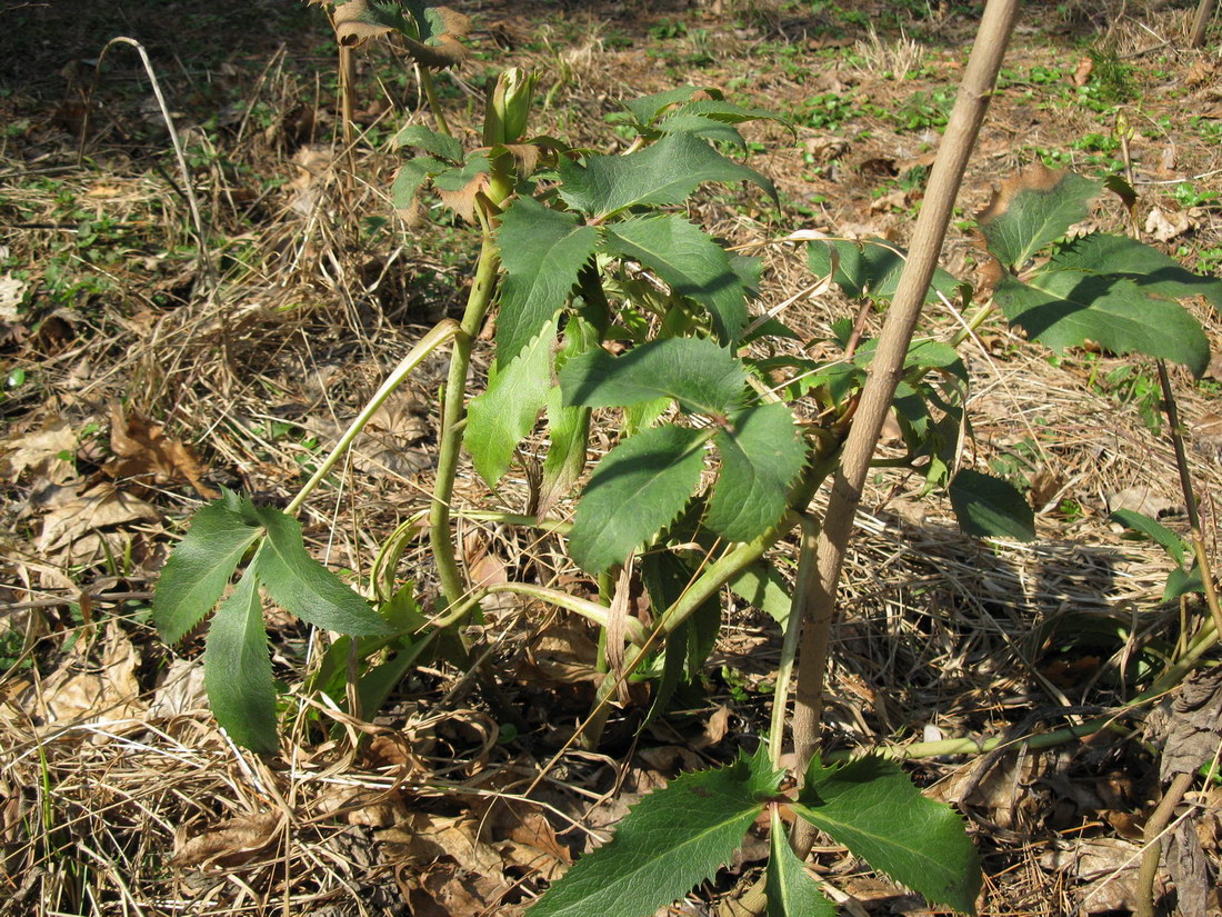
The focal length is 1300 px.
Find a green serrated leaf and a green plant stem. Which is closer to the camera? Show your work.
Green serrated leaf: at (1101, 317), depth ≈ 55.5 cm
Green plant stem: at (454, 418), depth ≈ 64.0 cm
Compare the depths: 55.5 < 64.0
Answer: green serrated leaf
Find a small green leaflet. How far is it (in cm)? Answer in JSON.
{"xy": [650, 175], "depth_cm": 56.5}
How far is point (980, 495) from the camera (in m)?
0.650
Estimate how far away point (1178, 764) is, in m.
0.685
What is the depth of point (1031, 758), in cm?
75.1
